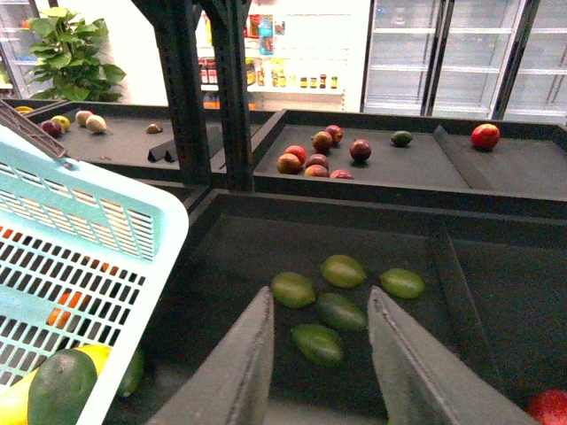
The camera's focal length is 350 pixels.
**Question:** Quick check: fingertips to the basket seen at (91,236), along the approach axis, how far (cm)? Leave out the unit.
**Answer:** 29.5

**Question:** What lateral correction lines the TCP up with the basket seen at (91,236) (cm)? Leave out the unit. Positive means right.
**Answer:** -25.3

